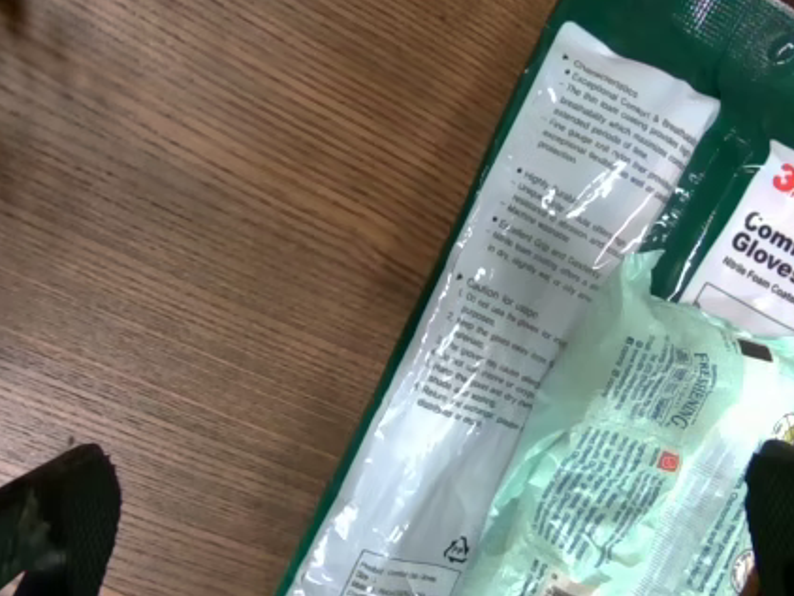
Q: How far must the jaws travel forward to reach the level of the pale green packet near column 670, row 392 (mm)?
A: 51 mm
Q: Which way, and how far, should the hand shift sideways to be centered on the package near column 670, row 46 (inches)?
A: right 3 in
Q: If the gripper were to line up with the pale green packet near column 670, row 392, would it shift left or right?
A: right
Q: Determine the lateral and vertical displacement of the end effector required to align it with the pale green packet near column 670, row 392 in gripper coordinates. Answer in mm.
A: right 58 mm; down 23 mm
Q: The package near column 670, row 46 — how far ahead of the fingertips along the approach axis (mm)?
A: 119 mm
